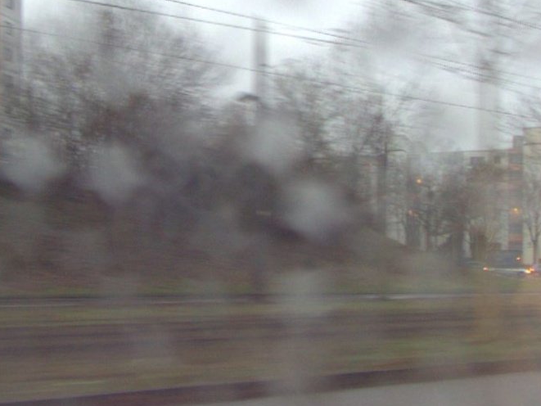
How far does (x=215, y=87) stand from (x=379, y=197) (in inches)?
317

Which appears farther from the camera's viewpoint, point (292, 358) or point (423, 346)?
point (423, 346)

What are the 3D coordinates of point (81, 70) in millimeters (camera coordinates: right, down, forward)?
(-5084, -3416, 21275)

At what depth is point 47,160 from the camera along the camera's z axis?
4114 centimetres

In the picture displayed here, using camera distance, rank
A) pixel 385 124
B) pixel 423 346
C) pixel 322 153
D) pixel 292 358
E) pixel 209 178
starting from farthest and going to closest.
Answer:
pixel 209 178 > pixel 322 153 > pixel 385 124 > pixel 423 346 > pixel 292 358

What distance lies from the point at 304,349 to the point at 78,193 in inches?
1330

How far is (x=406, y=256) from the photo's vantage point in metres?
50.8

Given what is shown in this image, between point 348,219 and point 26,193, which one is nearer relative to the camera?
point 26,193

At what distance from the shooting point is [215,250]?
40.9 meters

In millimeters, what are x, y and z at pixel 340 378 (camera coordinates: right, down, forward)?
(743, 1852, 9002)

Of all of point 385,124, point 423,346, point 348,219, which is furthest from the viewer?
point 348,219

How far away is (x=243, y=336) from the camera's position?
1184 centimetres

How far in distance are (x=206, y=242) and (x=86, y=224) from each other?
6495 millimetres

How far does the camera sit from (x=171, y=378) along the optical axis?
7.87 m

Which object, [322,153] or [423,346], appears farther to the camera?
[322,153]

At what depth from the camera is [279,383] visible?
8571mm

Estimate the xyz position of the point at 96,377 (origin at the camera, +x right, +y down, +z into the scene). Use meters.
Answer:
(-1.68, 1.62, 7.59)

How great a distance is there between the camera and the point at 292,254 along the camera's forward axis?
1743 inches

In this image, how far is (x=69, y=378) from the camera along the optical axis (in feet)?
24.2

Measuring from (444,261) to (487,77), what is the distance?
136ft

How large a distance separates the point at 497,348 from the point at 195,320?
4.97 metres

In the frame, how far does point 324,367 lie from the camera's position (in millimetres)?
9236

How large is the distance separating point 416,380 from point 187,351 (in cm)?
264
